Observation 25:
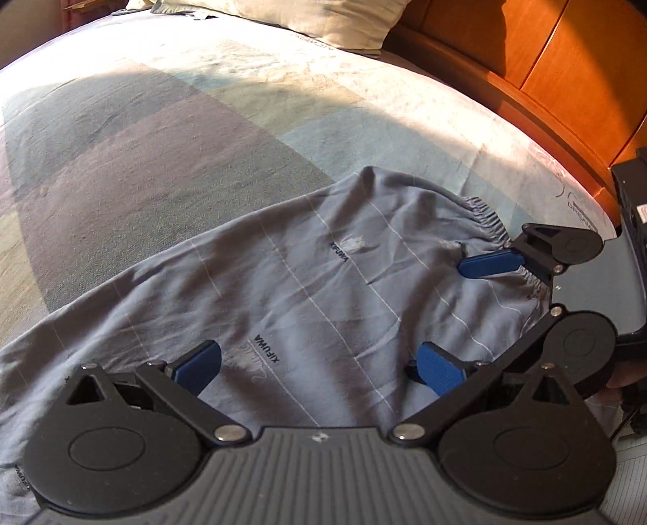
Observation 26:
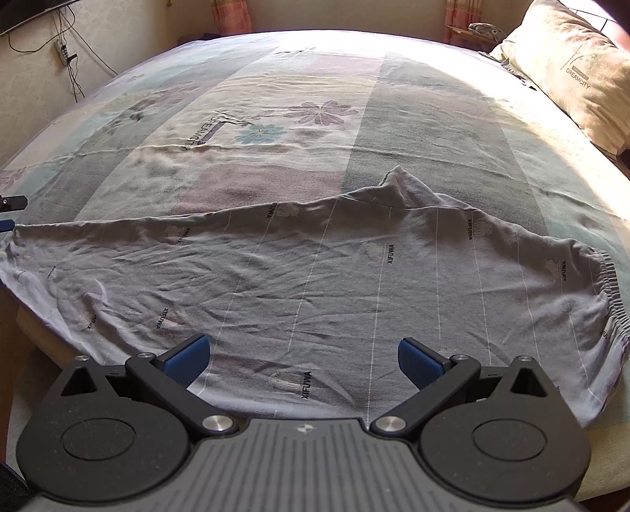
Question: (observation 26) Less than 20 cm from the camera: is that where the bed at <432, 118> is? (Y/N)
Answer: N.

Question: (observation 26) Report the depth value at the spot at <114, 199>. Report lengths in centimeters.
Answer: Around 31.9 cm.

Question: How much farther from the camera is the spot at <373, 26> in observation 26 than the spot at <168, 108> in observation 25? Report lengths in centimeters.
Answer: 141.1 cm.

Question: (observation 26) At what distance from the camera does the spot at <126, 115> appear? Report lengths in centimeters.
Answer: Around 52.2 cm.

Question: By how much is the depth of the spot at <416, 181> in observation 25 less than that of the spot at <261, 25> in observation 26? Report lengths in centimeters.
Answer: 158.8 cm.

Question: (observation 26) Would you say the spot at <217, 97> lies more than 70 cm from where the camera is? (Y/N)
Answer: N.

